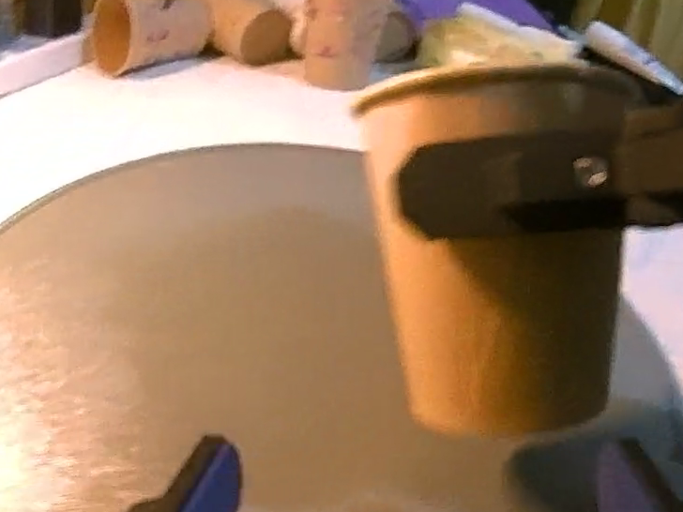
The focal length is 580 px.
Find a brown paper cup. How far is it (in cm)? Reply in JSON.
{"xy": [504, 325], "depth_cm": 11.7}
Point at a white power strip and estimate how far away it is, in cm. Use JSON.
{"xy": [30, 59], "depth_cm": 34.2}
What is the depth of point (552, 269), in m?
0.114
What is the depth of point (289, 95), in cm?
39.9
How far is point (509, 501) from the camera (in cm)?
16.8
